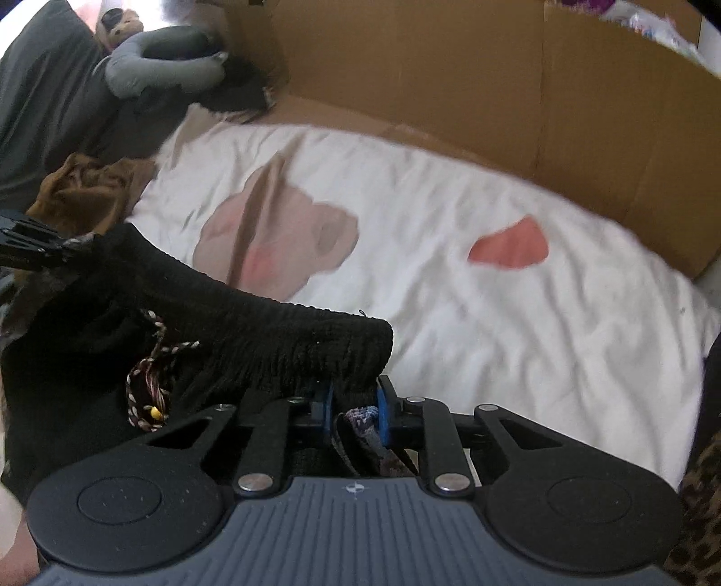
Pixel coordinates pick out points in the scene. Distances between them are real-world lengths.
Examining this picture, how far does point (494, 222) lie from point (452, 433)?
0.256 meters

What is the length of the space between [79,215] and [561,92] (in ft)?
1.988

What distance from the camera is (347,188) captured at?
0.342 metres

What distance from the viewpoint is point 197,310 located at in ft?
0.576

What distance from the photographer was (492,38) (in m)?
0.253

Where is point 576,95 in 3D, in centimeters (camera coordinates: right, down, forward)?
(20.2, -19.5, 22.5)

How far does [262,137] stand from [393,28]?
0.243 m

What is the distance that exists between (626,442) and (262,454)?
0.749 feet

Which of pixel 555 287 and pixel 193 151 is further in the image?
pixel 193 151

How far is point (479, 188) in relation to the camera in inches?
12.55

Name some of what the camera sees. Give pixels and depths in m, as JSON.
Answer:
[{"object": "grey pillow", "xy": [162, 68], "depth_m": 0.432}]

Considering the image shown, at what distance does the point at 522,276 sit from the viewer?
0.819ft

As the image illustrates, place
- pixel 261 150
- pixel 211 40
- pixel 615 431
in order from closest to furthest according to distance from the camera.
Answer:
pixel 615 431 → pixel 261 150 → pixel 211 40

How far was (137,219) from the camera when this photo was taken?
0.369 m

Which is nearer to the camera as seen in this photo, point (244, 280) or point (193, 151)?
point (244, 280)

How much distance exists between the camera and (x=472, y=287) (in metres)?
0.251

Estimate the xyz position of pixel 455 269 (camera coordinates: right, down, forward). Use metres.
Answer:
(0.075, -0.026, 0.263)

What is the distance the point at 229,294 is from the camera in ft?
0.580
